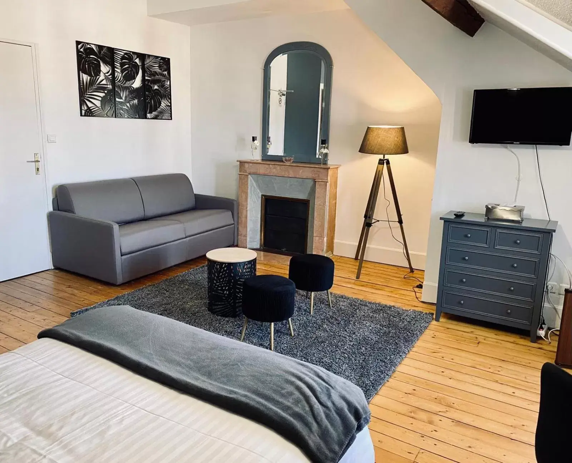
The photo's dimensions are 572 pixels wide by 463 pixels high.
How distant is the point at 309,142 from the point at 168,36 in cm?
218

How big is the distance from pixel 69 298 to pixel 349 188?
3022 mm

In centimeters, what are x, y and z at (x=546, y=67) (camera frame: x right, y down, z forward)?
(187, -117, 326)

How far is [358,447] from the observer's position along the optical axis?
161 centimetres

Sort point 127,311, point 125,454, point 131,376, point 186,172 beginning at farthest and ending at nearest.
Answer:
point 186,172 → point 127,311 → point 131,376 → point 125,454

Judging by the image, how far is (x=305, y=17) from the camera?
16.3 ft

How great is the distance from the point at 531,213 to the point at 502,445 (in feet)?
6.36

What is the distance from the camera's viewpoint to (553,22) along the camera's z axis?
2.46 meters

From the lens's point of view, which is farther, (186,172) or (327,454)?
(186,172)

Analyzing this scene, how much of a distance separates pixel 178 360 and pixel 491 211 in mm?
2660

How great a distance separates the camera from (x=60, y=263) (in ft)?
14.8

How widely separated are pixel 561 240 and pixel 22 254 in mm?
4651

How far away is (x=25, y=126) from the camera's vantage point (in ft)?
13.7

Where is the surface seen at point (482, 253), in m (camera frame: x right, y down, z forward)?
(1.45, 0.16, 3.37)

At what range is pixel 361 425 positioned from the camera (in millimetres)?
1603

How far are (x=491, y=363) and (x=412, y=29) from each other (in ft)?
8.65

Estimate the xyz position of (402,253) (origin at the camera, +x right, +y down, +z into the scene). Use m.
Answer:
(1.26, 0.24, 4.93)

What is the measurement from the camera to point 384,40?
386 centimetres

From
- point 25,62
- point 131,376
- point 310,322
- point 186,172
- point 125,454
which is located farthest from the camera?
point 186,172

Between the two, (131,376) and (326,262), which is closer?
(131,376)

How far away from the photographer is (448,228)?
3.45 m

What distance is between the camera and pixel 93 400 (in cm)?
152

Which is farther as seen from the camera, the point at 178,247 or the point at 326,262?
the point at 178,247
